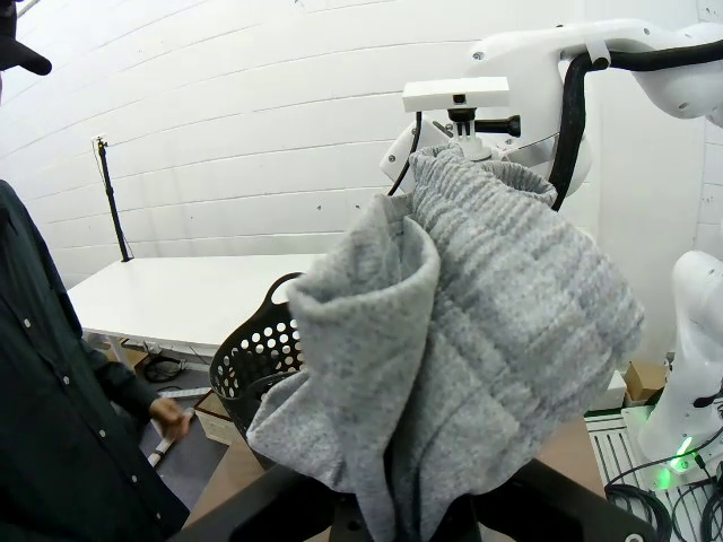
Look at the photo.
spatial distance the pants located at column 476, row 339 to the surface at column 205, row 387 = 209.9 centimetres
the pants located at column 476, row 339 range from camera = 8.1 centimetres
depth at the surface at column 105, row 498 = 39.1 centimetres
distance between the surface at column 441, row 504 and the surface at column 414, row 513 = 1.0 centimetres
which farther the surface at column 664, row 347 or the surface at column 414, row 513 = The surface at column 664, row 347
